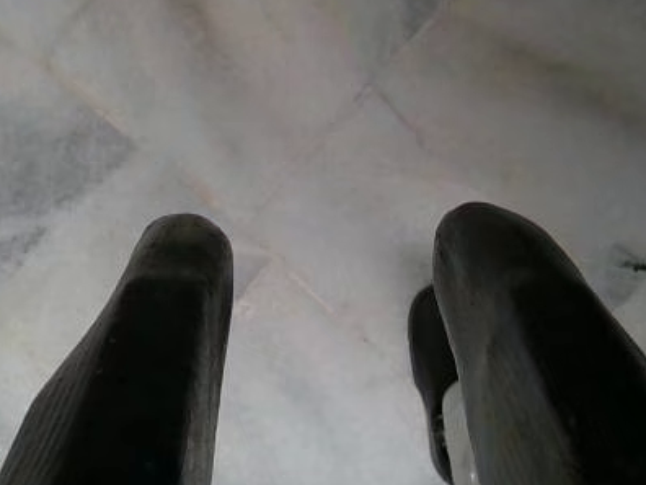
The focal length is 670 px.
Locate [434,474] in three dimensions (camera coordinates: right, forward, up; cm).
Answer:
(11.1, 67.1, -23.0)

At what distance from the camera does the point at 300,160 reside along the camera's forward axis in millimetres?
658

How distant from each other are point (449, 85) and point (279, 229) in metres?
0.219

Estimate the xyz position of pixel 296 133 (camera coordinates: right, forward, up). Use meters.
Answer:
(-0.027, 0.656, 0.110)

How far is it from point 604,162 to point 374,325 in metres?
0.271

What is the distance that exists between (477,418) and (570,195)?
0.605 metres

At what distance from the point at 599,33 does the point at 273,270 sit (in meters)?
0.390

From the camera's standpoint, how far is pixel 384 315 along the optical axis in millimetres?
663

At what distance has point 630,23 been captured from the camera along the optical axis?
0.631 meters

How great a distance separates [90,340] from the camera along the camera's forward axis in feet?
0.230

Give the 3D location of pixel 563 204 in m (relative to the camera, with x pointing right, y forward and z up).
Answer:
(0.232, 0.645, 0.037)

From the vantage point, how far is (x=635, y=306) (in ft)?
2.125

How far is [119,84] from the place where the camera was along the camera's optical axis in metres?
0.665

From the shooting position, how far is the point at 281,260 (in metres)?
0.667

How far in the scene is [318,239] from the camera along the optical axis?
66.2cm

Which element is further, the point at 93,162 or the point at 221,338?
the point at 93,162

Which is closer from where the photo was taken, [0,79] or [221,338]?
[221,338]

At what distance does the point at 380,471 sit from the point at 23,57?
564mm

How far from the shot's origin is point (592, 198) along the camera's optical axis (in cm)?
64.3

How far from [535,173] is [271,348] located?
31.2 centimetres

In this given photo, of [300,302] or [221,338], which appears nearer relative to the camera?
[221,338]
